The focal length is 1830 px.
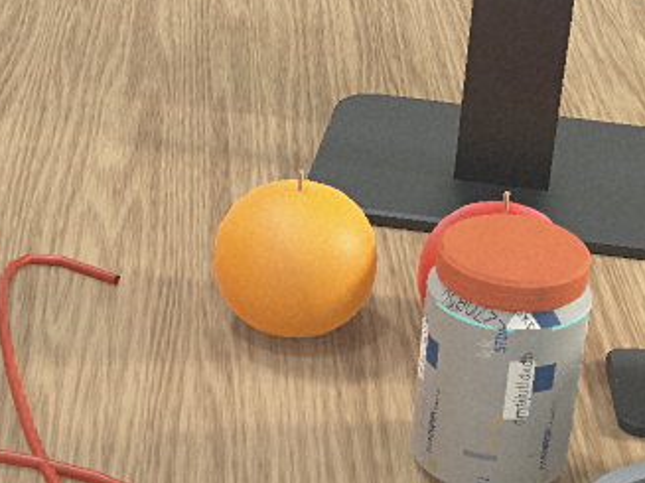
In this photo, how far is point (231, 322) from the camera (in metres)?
0.914

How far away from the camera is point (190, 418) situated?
2.733 feet

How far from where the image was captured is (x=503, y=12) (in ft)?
3.307

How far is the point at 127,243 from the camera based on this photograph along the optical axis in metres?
0.982
